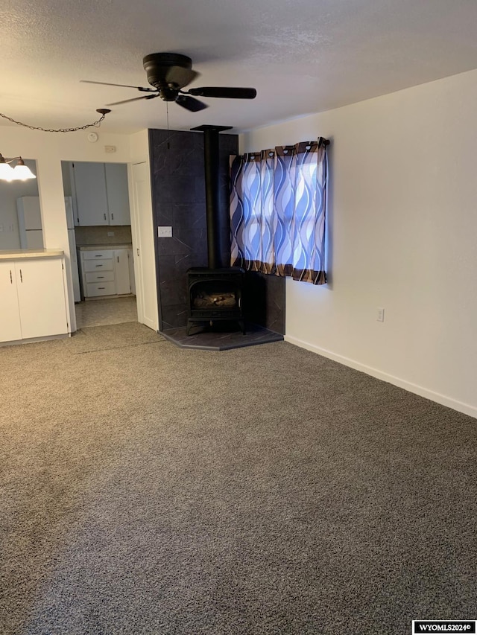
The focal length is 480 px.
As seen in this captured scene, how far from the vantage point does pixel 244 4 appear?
2.06 metres

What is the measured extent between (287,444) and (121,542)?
1230 millimetres

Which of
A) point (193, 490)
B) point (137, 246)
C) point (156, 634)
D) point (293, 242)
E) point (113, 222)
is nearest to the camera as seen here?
point (156, 634)

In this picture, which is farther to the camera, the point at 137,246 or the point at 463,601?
the point at 137,246

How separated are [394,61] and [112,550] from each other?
3076 mm

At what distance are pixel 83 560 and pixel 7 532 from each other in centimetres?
47

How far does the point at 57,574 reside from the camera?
79.4 inches

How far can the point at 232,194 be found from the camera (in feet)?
18.7

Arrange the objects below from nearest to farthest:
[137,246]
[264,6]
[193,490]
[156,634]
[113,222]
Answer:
[156,634]
[264,6]
[193,490]
[137,246]
[113,222]

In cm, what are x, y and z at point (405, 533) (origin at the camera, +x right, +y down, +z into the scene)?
(77, 100, 223)

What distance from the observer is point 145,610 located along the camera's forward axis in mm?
1818

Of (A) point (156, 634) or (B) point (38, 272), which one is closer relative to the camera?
(A) point (156, 634)

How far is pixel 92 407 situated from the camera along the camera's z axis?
3.70 metres

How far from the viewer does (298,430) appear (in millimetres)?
3260

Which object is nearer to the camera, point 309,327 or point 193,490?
point 193,490

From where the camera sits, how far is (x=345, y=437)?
3.15m

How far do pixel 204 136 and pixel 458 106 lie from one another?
9.29ft

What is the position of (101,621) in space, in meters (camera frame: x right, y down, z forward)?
(-0.50, 1.12, 1.77)

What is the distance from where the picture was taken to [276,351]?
500cm

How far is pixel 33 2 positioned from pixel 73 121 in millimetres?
2878

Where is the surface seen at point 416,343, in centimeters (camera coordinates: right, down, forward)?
(140, 21, 380)

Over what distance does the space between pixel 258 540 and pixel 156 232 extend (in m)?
4.02

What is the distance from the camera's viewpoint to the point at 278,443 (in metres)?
3.09
